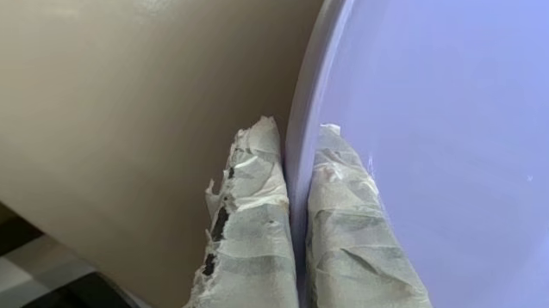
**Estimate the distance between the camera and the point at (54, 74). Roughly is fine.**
17 cm

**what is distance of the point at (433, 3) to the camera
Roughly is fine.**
15 cm

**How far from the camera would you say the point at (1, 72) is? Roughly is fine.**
16 cm

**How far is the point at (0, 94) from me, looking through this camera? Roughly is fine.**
16 cm

